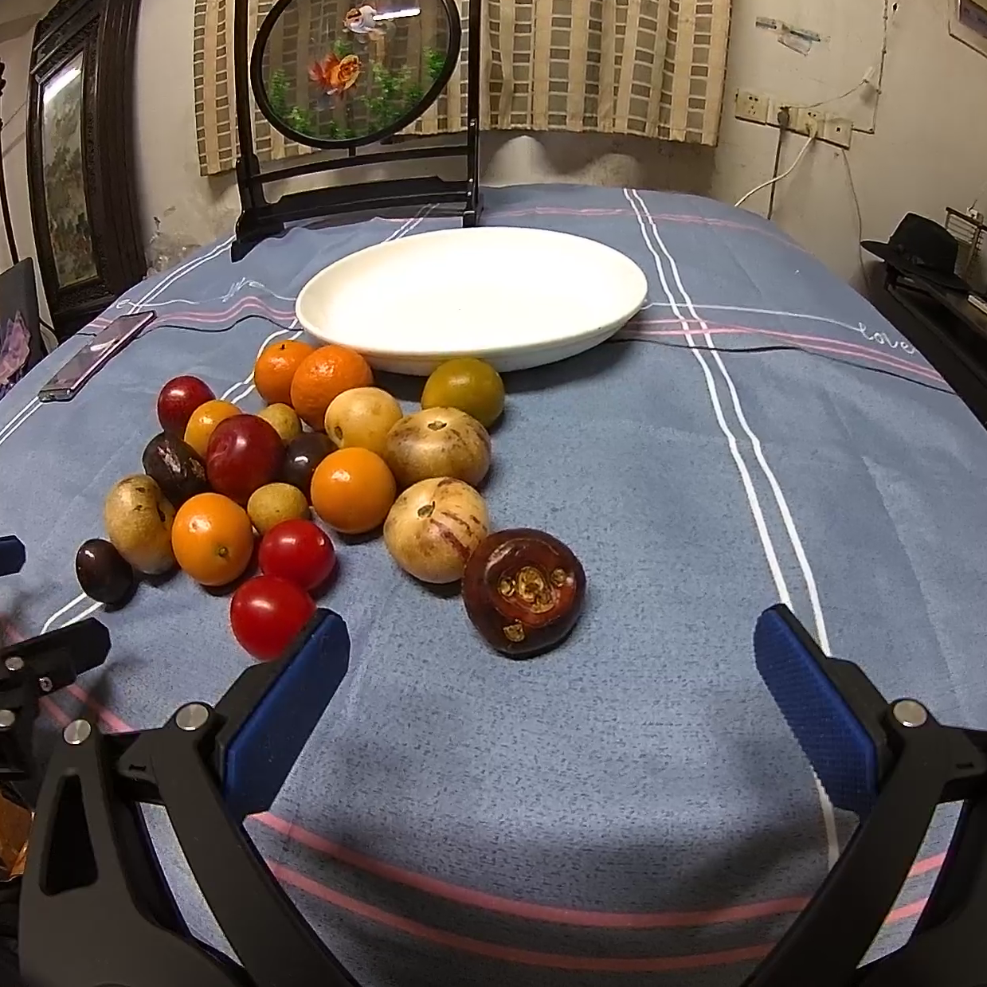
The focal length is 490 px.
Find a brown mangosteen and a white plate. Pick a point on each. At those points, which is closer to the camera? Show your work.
Brown mangosteen: pixel (524, 593), depth ~ 15.2 cm
White plate: pixel (472, 302), depth ~ 35.6 cm
Depths: 15.2 < 35.6
Closer to the camera: brown mangosteen
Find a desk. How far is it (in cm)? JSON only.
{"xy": [718, 509], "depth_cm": 20.5}
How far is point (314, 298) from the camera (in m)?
0.318
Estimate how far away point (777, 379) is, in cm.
28.4
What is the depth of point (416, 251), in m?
0.406
